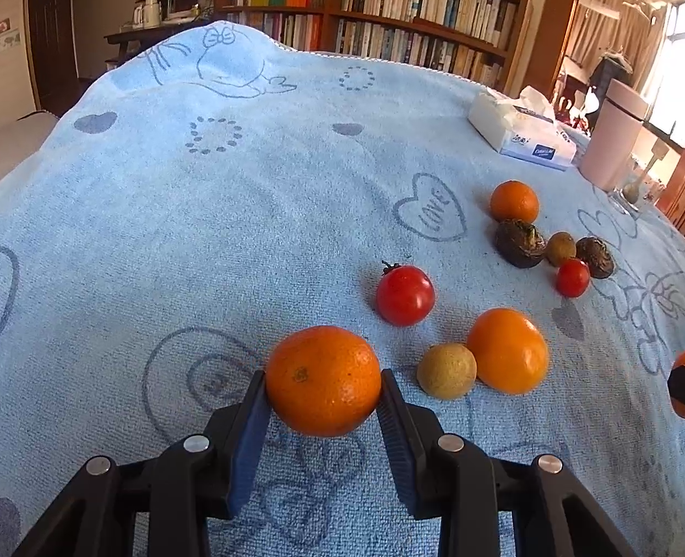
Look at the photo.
**Question:** How far back from the lens is point (275, 306)? In centimeters, please. Return JSON.
**Answer:** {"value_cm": 16.2}

**Question:** Figure out the depth difference between point (67, 88) and the closer point (259, 404)
In centimeters, please. Return JSON.
**Answer:** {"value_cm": 265.6}

**Question:** I'd like the distance from the camera to point (401, 438). In centimeters, please. Return JSON.
**Answer:** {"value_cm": 8.1}

**Question:** Point (381, 31) and point (573, 123): which is further from the camera? Return JSON.
**Answer:** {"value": "point (573, 123)"}

